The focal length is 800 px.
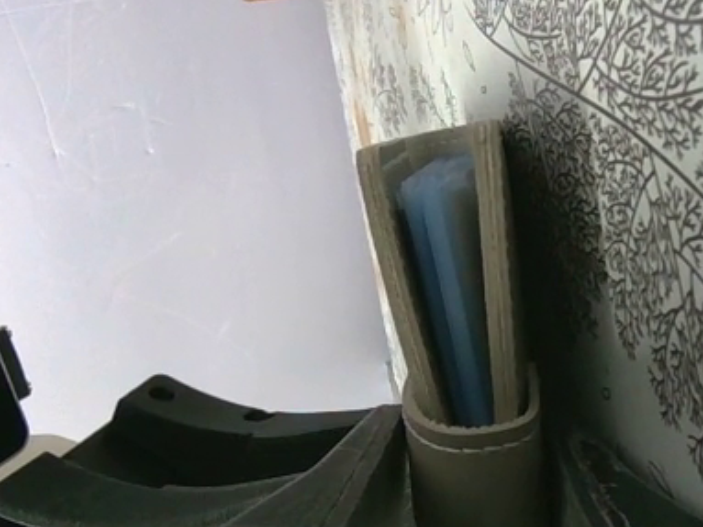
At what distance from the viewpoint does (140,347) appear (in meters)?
0.690

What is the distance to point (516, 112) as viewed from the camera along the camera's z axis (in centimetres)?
14.2

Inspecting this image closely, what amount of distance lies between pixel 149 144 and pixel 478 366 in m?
0.546

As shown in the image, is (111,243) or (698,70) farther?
(111,243)

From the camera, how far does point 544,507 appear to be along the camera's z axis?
0.415ft

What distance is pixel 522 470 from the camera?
12.2 centimetres

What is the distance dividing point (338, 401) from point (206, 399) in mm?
486

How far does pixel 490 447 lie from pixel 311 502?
1.46 inches

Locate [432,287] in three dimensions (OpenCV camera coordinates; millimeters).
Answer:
(13, 4, 129)

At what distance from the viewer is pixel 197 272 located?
2.207 feet

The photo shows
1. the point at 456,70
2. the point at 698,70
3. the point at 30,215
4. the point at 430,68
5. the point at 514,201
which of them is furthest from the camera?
the point at 30,215

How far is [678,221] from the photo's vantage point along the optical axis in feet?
0.280

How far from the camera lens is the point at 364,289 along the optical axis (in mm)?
689

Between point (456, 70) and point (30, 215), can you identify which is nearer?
point (456, 70)

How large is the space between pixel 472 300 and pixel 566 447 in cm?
2.8

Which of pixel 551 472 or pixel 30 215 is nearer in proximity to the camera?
pixel 551 472

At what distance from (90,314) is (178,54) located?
0.219 meters

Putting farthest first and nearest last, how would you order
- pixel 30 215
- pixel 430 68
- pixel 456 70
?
1. pixel 30 215
2. pixel 430 68
3. pixel 456 70

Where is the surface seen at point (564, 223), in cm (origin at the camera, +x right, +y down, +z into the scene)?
(3.5, -0.7, 12.6)

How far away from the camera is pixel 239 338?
0.695 metres

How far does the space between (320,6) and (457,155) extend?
0.501 meters

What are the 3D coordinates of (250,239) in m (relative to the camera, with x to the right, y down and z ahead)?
(-0.078, -0.018, 0.667)

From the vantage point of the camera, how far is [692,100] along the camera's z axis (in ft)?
0.252
